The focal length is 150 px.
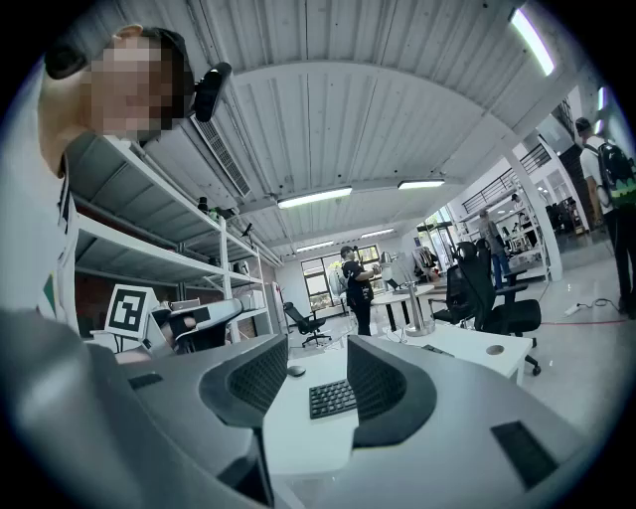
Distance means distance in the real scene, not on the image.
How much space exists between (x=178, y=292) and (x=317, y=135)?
241.0 cm

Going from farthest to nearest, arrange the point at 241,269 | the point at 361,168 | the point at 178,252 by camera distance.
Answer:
the point at 361,168
the point at 241,269
the point at 178,252

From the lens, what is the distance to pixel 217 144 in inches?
44.67

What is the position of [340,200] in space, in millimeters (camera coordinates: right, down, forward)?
(540, -1332, 3187)

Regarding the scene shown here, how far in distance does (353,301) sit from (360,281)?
306mm

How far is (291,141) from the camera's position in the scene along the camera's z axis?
63.60 inches

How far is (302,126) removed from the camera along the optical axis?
144.4 centimetres

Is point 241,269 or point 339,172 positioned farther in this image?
point 339,172

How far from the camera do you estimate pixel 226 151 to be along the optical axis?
4.192 ft

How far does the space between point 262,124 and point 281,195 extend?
1.358 m

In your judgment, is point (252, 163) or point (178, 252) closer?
point (178, 252)

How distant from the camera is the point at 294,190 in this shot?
2577mm

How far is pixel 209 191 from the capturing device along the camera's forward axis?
1583 millimetres

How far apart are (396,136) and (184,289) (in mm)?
3402

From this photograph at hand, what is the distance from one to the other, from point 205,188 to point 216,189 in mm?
138

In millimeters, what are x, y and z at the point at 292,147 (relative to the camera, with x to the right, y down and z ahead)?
(-311, -1494, 1709)

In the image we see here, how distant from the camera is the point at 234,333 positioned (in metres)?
1.108

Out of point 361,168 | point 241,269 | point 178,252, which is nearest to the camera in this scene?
point 178,252

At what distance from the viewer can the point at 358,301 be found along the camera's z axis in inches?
81.14

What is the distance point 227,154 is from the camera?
51.65 inches

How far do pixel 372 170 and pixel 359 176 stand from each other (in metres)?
0.264

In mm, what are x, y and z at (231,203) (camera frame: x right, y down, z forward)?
(-1234, -826, 1937)

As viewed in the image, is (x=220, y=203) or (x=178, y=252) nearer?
(x=178, y=252)
